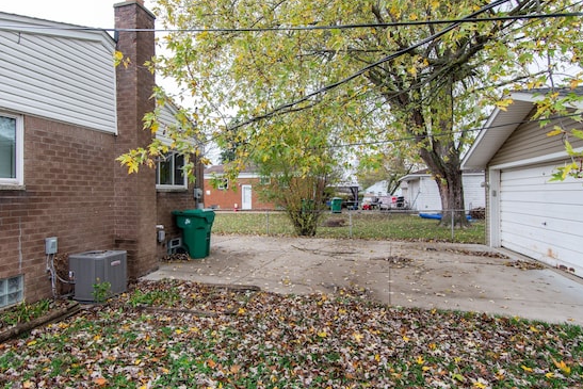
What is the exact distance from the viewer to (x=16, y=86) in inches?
167

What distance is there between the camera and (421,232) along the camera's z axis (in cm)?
1337

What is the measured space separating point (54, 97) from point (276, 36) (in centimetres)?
371

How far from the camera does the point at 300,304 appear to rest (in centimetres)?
483

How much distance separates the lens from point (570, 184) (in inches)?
263

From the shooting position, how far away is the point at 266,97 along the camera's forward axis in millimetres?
5771

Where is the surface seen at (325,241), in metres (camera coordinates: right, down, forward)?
(1.08, 1.52, 11.01)

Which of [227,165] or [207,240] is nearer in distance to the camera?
[227,165]

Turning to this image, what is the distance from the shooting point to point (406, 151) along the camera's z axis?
8519 mm

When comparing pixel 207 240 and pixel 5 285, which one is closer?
pixel 5 285

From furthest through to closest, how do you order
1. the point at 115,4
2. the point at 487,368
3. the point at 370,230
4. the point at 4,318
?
the point at 370,230 → the point at 115,4 → the point at 4,318 → the point at 487,368

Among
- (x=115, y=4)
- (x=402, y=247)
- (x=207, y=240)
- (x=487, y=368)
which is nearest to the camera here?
(x=487, y=368)

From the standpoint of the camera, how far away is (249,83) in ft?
22.1

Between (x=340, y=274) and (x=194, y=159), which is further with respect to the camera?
(x=194, y=159)

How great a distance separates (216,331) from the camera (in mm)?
3789

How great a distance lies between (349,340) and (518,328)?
204cm

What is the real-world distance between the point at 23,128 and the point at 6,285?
80.3 inches

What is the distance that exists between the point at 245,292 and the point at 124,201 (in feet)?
8.92

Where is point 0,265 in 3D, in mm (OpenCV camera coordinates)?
(-3594, 882, 3998)

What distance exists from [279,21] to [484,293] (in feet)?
18.4

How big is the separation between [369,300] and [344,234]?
755cm

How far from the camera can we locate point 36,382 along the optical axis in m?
2.68

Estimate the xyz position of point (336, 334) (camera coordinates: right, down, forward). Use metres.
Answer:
(0.50, 1.59, 3.86)
